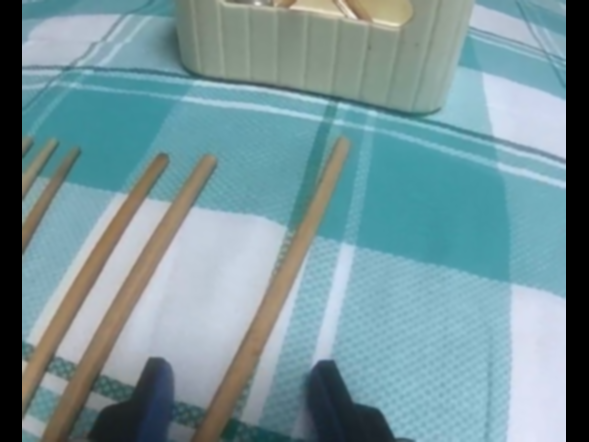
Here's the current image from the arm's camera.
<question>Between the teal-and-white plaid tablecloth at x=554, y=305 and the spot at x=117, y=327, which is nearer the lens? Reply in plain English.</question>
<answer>That's the spot at x=117, y=327.</answer>
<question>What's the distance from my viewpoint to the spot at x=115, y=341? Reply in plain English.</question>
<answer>That's 12.3 centimeters.</answer>
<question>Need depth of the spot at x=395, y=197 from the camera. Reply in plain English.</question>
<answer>Somewhere near 17.5 centimeters.</answer>
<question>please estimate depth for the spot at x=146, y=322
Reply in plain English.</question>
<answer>The spot at x=146, y=322 sits about 13.0 centimeters away.</answer>
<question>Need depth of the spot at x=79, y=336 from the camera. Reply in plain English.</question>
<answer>12.4 centimeters from the camera.</answer>
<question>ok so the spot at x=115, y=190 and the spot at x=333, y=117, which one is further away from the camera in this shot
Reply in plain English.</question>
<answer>Farther: the spot at x=333, y=117</answer>
